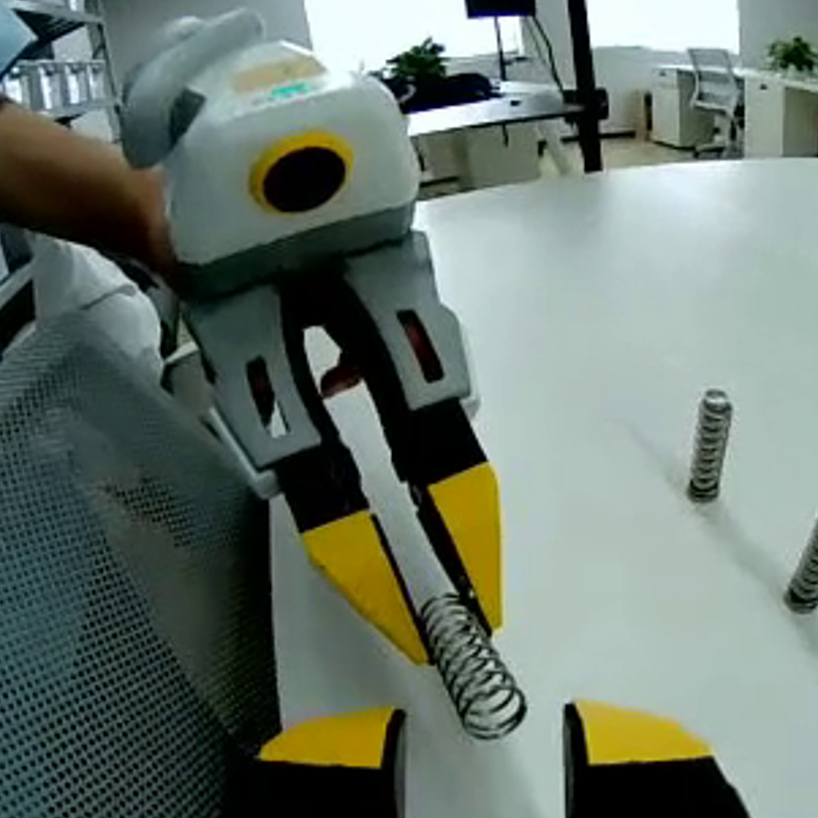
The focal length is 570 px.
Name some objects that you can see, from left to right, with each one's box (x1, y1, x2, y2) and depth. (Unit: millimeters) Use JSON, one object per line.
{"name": "green potted plant", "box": [386, 38, 448, 84], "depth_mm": 2552}
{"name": "white desk", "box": [408, 82, 573, 190], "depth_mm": 2588}
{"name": "office chair", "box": [688, 49, 745, 158], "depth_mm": 3357}

